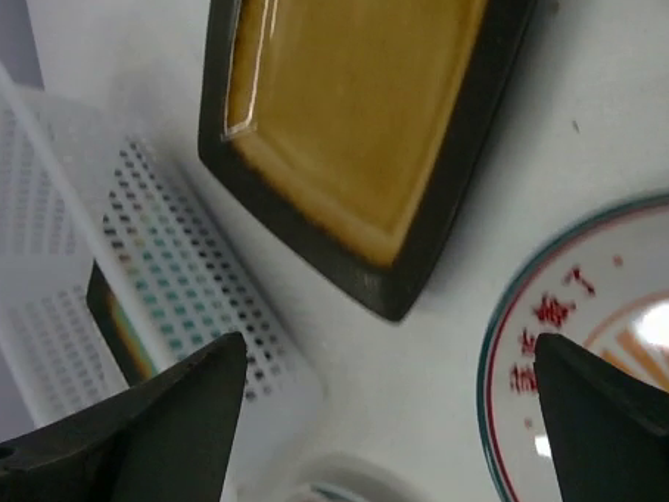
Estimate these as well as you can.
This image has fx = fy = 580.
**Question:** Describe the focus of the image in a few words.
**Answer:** Soft and blurry

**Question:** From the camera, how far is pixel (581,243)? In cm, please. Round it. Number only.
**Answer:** 23

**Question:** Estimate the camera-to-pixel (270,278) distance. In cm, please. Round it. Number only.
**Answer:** 40

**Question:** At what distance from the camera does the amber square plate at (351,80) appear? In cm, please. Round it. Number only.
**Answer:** 31

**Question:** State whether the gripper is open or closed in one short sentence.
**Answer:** The gripper is open.

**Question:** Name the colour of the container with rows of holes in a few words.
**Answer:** White

